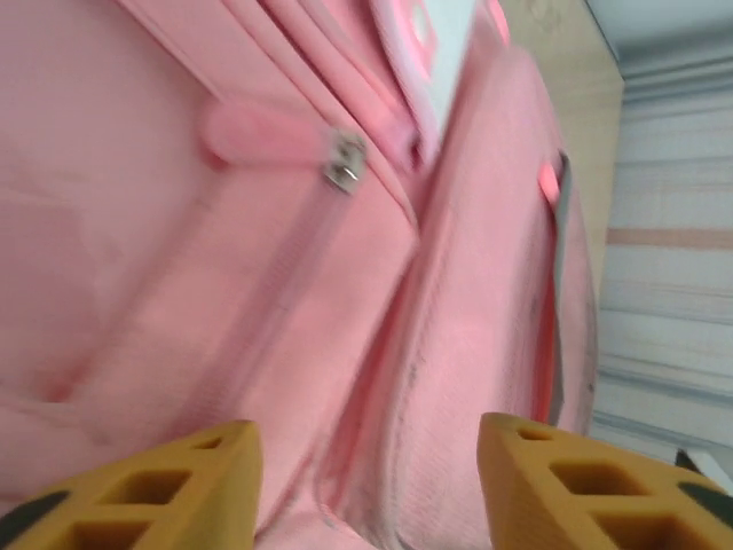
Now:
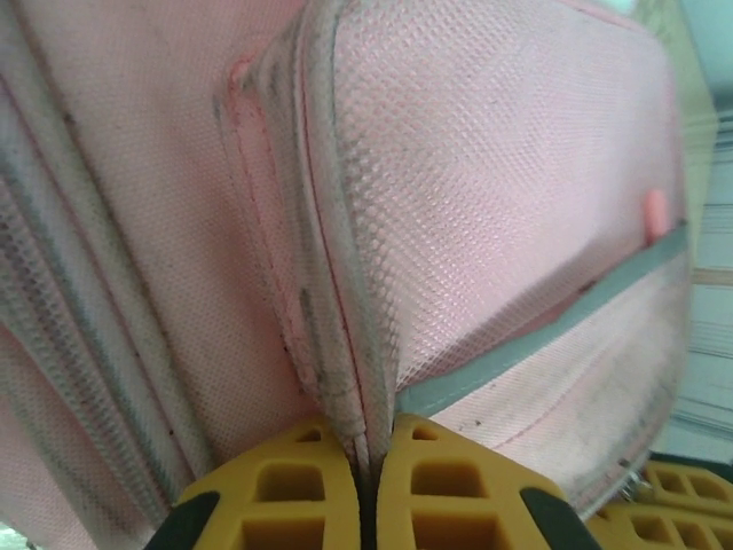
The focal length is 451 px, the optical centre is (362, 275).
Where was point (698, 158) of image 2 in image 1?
[604, 122]
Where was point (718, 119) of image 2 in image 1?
[623, 78]
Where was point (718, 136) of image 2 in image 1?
[626, 95]
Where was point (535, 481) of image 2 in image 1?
on the gripper
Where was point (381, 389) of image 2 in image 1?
moved
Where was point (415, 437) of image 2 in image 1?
on the gripper
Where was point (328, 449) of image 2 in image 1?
on the gripper
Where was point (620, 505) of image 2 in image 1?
out of view
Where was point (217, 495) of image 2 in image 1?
on the gripper
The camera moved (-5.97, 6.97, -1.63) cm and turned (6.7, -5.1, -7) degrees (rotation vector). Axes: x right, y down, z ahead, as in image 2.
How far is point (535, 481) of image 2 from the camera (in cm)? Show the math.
In image 1: it moves with the camera, so can't triangulate
Depth ≈ 6.5 cm
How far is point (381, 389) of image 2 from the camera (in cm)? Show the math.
In image 1: it moved, so can't triangulate
Depth ≈ 7.7 cm
